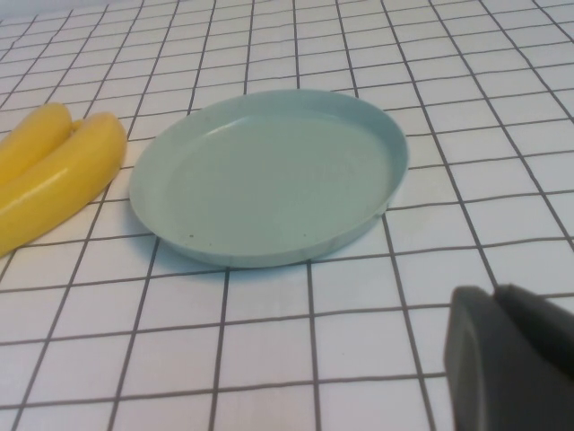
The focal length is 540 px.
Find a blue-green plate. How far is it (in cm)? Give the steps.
Position in the image: (270, 175)
Edges: (131, 200), (408, 157)
Size in pixels = √((408 - 131)² + (200 - 157)²) = 280 px
True size ≈ 19.1 cm
Distance = focal length · true size / size in pixels = 540 · 19.1 / 280 = 36.8 cm
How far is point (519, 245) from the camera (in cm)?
32.3
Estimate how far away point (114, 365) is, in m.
0.295
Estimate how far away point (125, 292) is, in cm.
33.6
